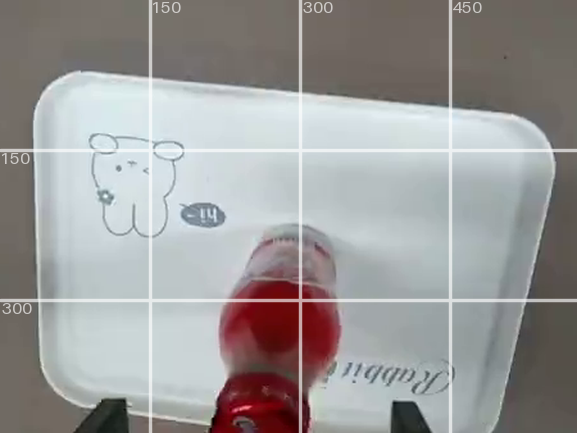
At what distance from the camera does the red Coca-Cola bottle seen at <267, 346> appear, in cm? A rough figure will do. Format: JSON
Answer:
{"value_cm": 17}
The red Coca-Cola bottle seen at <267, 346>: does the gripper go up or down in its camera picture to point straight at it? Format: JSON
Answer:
{"value": "up"}
